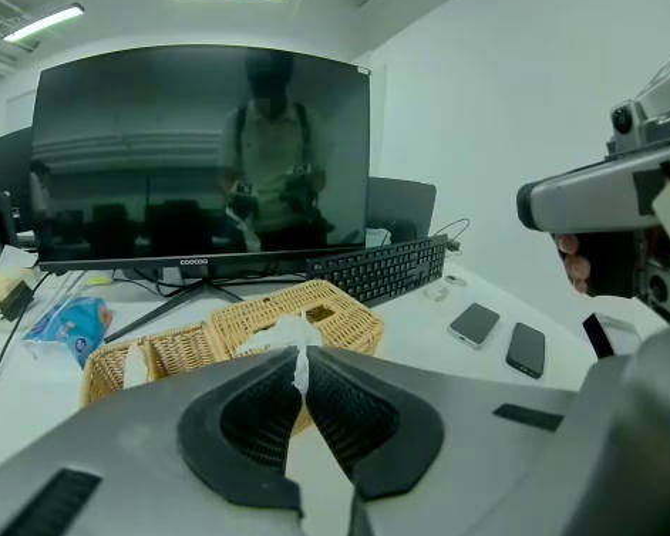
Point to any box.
x=343, y=324

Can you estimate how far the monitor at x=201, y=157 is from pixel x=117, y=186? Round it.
14 cm.

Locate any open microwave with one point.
This photo doesn't show any open microwave.

